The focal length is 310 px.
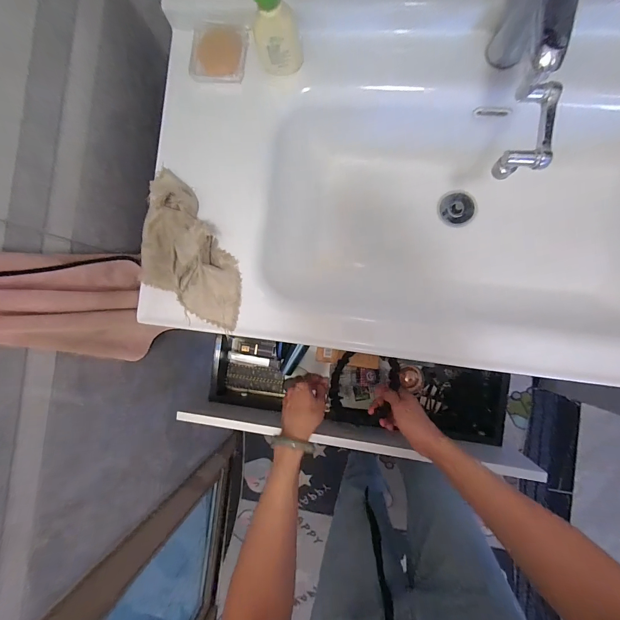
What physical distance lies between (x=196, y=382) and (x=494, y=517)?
0.77 m

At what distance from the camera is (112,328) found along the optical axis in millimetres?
511

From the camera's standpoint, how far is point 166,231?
1.549 feet

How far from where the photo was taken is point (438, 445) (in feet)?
1.41

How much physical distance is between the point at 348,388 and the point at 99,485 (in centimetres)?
51.1

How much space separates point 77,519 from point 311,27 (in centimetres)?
86.3

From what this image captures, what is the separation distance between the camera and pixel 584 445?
1.13m

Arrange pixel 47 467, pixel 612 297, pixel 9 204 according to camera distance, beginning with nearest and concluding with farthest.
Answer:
pixel 9 204
pixel 47 467
pixel 612 297

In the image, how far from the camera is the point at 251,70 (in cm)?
48.3

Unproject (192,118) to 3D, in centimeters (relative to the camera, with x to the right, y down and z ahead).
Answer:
(-18.7, -30.5, 49.0)

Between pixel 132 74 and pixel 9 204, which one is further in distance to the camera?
pixel 132 74

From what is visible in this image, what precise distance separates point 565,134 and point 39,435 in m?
0.89

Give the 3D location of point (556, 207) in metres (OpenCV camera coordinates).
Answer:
(0.415, -0.173, 0.519)

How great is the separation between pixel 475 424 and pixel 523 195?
1.441 ft

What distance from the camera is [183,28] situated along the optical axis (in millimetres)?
474

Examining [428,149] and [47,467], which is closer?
[47,467]

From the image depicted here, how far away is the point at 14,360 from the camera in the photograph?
15.07 inches

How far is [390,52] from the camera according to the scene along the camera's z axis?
473 millimetres

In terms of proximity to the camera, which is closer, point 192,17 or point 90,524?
point 192,17

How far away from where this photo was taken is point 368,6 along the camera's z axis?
1.430 feet

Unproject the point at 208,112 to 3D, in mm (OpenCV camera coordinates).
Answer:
(-162, -316, 492)

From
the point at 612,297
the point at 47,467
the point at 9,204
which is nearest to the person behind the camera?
the point at 9,204

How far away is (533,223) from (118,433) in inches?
34.38
